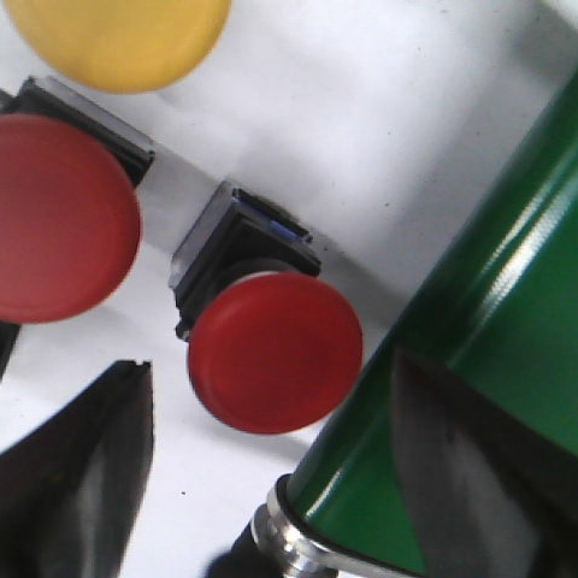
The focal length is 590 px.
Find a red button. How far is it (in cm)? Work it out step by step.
Location: (275, 352)
Edges: (189, 352), (361, 352)
Size in the image = 361 − 189 = 172 px
True size ≈ 3.7 cm
Depth = focal length × true size ÷ size in the image = 590 × 3.7 ÷ 172 = 12.7 cm
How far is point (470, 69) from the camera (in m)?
0.186
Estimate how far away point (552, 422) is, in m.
0.152
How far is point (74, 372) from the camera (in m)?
0.199
